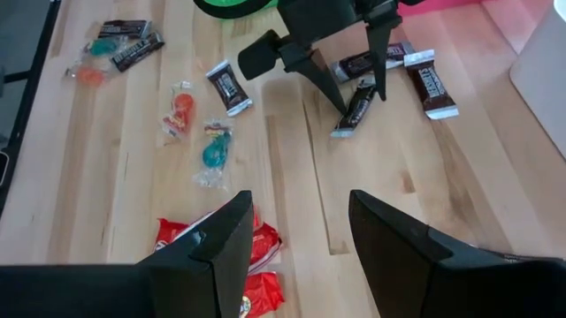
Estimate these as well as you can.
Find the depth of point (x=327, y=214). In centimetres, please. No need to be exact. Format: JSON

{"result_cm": 27}

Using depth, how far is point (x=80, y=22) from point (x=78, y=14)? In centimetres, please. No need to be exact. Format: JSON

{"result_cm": 2}

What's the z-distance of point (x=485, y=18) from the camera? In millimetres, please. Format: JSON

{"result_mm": 320}

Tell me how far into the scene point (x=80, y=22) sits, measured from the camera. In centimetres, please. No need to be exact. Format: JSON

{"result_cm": 44}

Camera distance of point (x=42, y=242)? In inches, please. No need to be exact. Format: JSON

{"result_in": 12}

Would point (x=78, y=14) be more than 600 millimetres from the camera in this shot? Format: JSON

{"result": false}

